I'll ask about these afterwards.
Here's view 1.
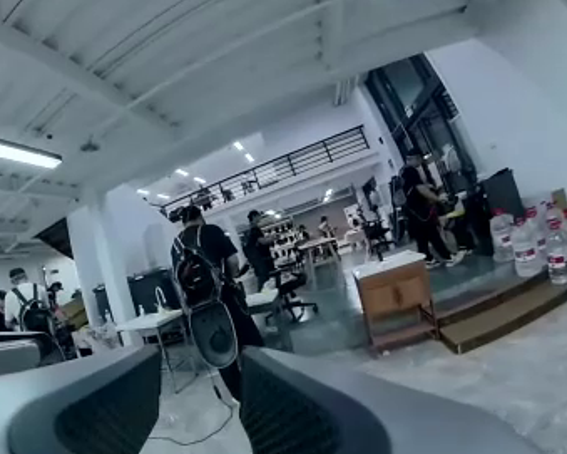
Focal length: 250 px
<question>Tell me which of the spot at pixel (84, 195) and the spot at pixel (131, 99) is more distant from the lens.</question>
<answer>The spot at pixel (84, 195).</answer>
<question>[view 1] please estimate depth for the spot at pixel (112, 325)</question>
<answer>253 cm.</answer>
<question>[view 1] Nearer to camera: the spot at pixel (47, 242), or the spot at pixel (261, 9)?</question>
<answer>The spot at pixel (261, 9).</answer>
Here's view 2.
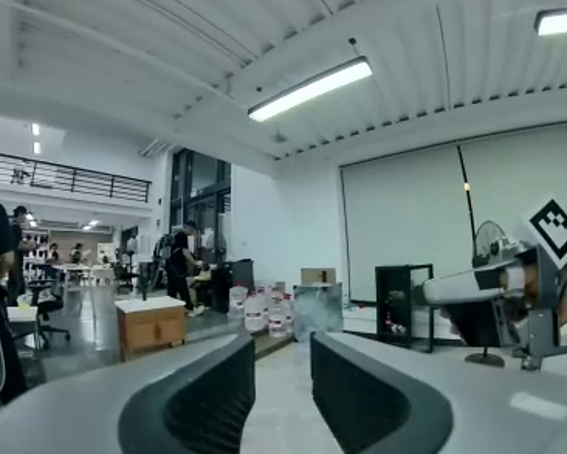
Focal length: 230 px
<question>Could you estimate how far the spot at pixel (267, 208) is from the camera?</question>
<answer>414 cm.</answer>
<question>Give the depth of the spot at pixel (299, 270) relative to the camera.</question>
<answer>368 cm.</answer>
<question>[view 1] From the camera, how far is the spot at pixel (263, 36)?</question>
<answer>187 cm.</answer>
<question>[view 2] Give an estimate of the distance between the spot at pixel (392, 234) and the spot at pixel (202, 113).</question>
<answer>283 cm.</answer>
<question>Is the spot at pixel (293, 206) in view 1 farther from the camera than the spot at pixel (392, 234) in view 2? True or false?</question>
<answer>True.</answer>
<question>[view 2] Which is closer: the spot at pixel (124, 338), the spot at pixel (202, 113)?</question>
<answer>The spot at pixel (124, 338).</answer>
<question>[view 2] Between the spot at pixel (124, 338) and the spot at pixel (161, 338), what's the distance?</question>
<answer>34 cm.</answer>
